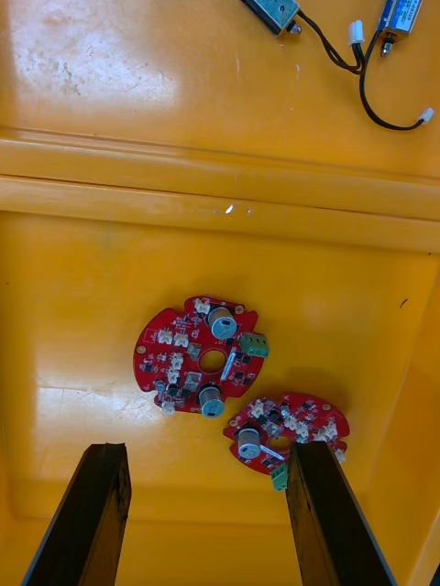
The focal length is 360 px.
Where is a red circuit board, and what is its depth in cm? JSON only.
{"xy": [164, 351], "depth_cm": 24.1}
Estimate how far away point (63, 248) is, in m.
0.224
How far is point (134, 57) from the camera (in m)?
0.195
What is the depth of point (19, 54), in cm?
19.2
